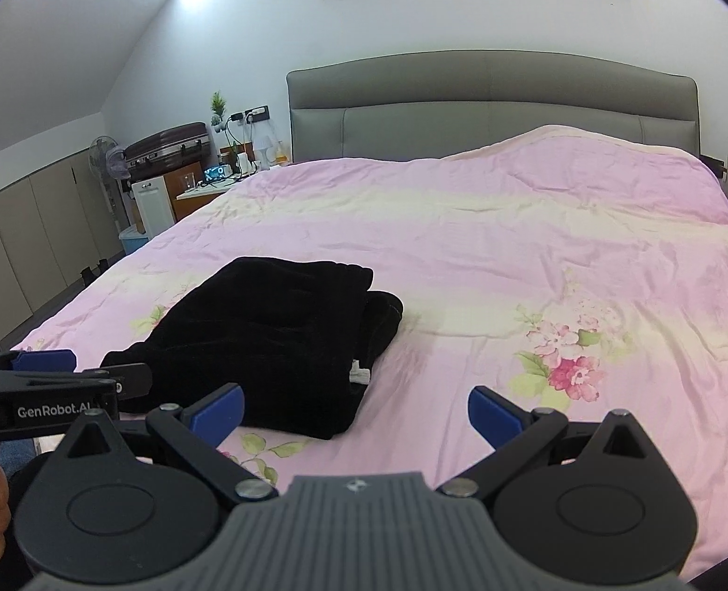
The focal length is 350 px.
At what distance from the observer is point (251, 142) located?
1891mm

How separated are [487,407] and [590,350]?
0.341 meters

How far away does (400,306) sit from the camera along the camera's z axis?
0.462 m

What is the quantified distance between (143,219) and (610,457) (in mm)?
2593

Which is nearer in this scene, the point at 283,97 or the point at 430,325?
the point at 430,325

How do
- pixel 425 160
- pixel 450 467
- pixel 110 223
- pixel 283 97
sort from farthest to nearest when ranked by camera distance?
pixel 110 223 → pixel 283 97 → pixel 425 160 → pixel 450 467

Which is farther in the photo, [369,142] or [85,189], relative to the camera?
[85,189]

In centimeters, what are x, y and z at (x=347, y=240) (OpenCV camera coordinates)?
(-3.4, -11.4, 71.2)

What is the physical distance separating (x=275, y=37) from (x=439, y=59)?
3.128 feet

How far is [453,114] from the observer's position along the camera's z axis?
1.252 meters

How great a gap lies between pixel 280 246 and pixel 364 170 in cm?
52.7

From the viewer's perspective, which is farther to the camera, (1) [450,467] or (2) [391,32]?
(2) [391,32]

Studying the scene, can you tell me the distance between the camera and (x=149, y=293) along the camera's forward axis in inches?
24.29

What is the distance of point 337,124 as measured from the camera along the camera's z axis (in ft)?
4.804

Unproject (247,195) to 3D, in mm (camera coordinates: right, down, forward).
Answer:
(-391, -337, 1095)

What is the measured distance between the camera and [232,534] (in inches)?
1.63

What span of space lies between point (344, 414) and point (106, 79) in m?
3.347

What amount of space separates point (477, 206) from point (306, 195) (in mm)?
510

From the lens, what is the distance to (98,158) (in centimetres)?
214.7

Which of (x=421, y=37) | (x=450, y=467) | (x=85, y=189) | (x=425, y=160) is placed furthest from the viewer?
(x=85, y=189)

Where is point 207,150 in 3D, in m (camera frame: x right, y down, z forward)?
(-1.028, -0.961, 1.993)

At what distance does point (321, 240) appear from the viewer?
2.397 feet

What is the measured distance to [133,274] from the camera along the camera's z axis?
2.302 ft
